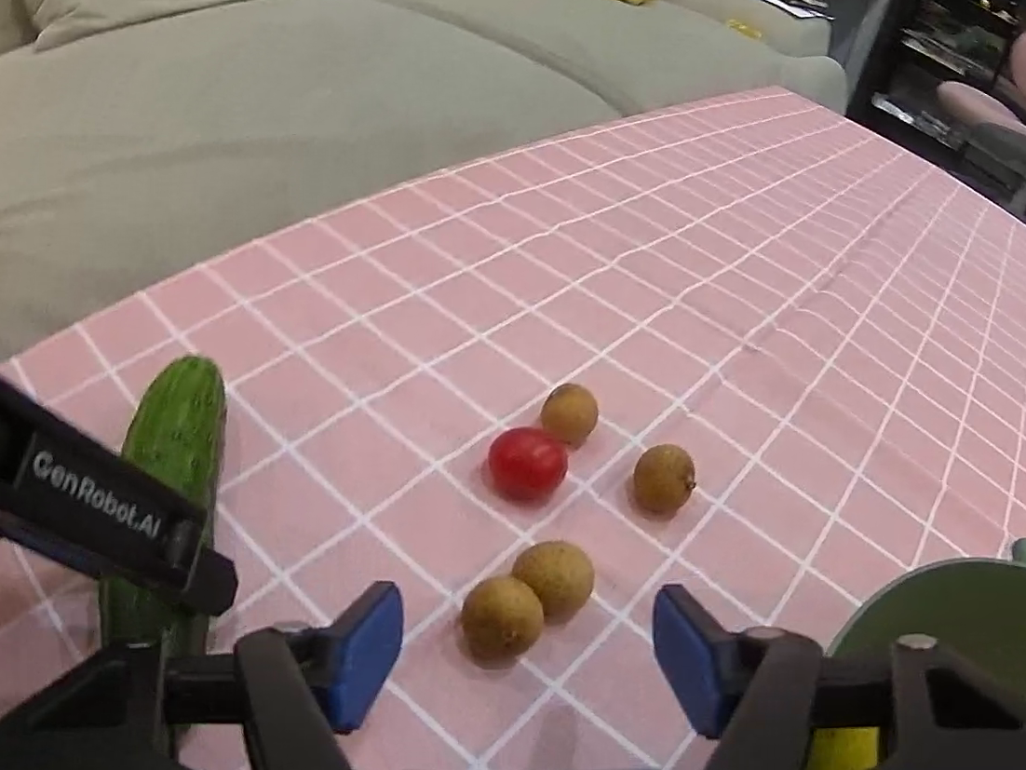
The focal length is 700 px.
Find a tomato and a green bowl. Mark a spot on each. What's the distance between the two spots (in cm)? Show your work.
Tomato: pixel (526, 463), depth: about 26.0 cm
Green bowl: pixel (999, 616), depth: about 18.8 cm
Difference in the image plane: about 16.5 cm
Depth difference = 26.0 - 18.8 = 7.2 cm
Total distance = sqrt(difference in the image plane^2 + depth difference^2) = sqrt(16.5^2 + 7.2^2) = 18.0 cm
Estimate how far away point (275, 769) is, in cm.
6.0
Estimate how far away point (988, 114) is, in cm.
154.3
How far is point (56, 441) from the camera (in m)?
0.096
